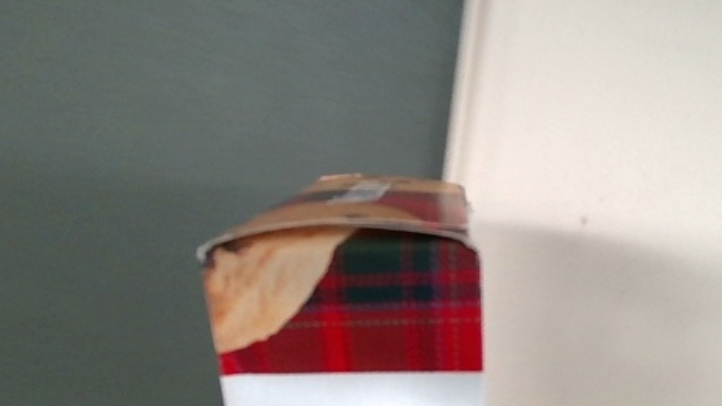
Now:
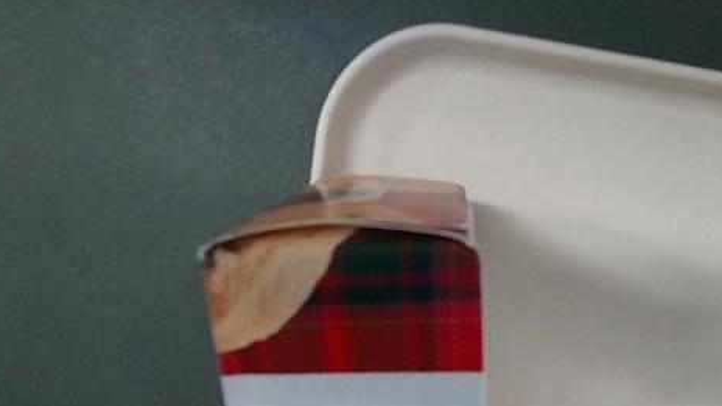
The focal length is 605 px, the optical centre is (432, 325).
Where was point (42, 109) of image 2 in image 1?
out of view
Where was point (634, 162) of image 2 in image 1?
out of view
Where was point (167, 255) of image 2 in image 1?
[369, 77]
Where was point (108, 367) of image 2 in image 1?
[327, 158]
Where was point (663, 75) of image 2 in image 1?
out of view
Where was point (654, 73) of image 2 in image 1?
out of view
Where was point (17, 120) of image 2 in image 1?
out of view
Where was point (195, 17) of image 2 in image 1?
out of view
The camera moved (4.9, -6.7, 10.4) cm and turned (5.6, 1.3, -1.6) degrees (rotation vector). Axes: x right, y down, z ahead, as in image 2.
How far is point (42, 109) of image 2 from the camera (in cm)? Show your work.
Same point in image 1: out of view, so can't triangulate
Estimated depth: about 17.8 cm
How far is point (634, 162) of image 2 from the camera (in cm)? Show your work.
Same point in image 1: out of view, so can't triangulate
Estimated depth: about 17.4 cm
